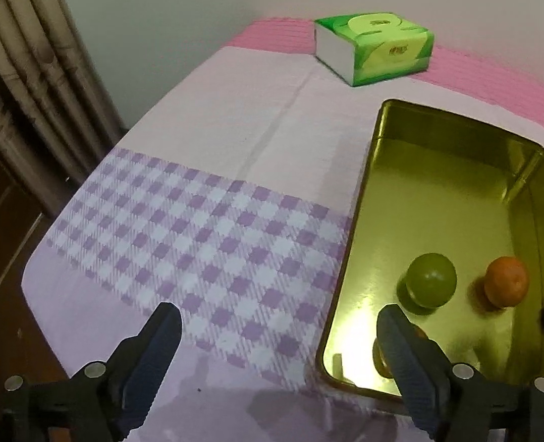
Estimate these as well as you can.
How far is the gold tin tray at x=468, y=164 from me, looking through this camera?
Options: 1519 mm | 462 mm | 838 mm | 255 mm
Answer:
255 mm
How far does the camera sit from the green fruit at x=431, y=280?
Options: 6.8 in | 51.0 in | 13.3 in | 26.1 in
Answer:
6.8 in
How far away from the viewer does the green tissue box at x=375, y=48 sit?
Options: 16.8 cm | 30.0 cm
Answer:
30.0 cm
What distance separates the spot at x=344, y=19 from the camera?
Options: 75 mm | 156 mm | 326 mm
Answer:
326 mm
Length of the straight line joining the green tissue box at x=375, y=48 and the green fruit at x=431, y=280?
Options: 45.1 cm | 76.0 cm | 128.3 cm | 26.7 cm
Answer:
26.7 cm
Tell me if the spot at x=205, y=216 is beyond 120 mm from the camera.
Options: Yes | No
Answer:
Yes
